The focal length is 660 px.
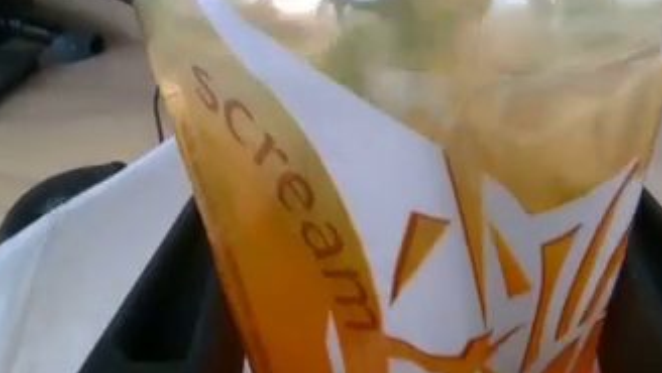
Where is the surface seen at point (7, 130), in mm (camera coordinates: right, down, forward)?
(-224, -39, 473)

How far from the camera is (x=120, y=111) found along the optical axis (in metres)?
0.48

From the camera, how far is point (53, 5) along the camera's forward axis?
0.62 metres

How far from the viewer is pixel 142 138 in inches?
17.43

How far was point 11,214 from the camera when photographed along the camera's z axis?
309mm

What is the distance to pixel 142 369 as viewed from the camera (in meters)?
0.08

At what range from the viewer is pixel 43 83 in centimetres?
54.5

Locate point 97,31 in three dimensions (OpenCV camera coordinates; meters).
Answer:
(-0.208, -0.140, 0.608)

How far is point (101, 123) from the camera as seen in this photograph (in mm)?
466

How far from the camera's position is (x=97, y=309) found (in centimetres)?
17.5

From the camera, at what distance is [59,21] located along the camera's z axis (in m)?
0.61
